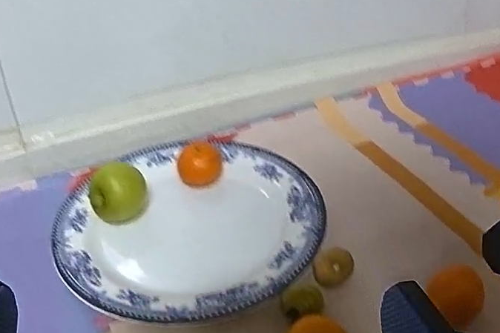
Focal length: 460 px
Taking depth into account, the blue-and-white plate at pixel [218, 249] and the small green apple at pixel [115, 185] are 4 inches apart.
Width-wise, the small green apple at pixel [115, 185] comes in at 2 inches.
